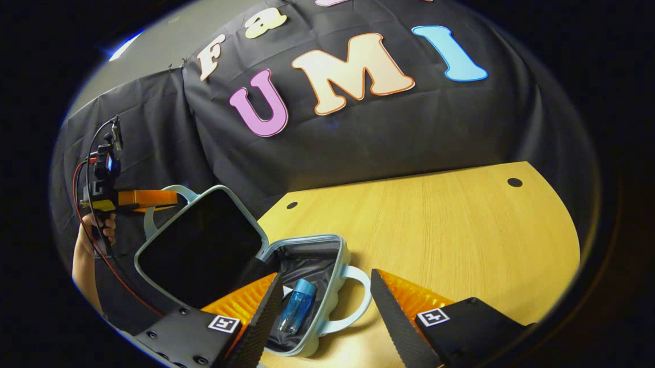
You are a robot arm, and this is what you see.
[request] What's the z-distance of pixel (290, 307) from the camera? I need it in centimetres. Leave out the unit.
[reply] 29.9
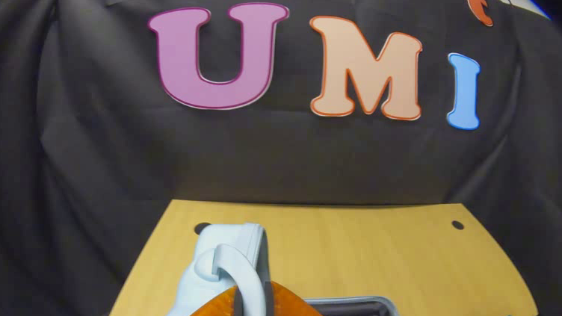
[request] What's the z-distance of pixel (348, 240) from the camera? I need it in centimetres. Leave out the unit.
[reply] 58.5
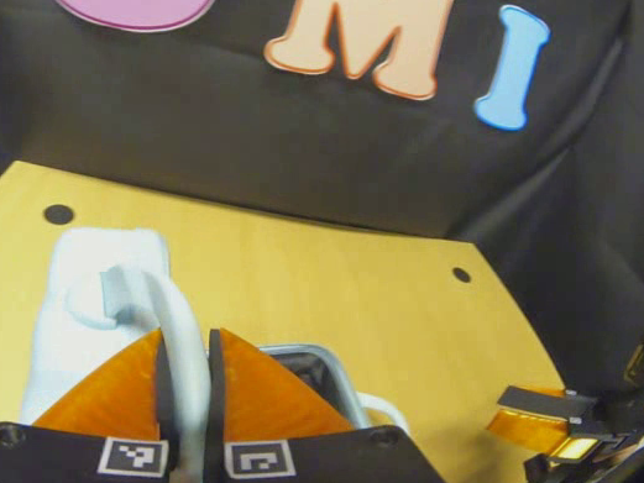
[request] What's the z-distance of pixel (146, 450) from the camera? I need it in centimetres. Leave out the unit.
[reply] 6.8
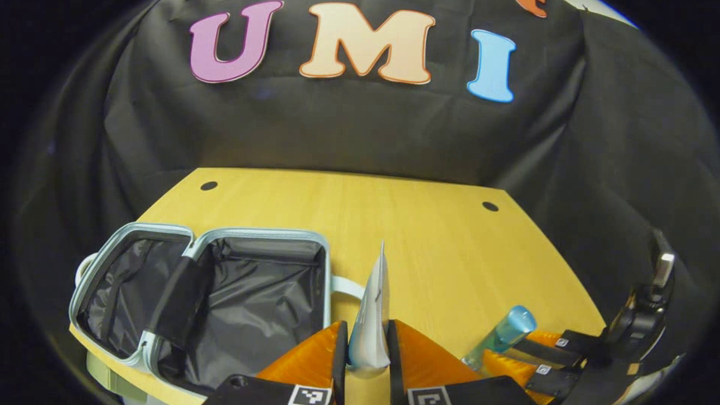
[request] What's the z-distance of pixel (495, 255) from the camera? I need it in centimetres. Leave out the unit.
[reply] 45.9
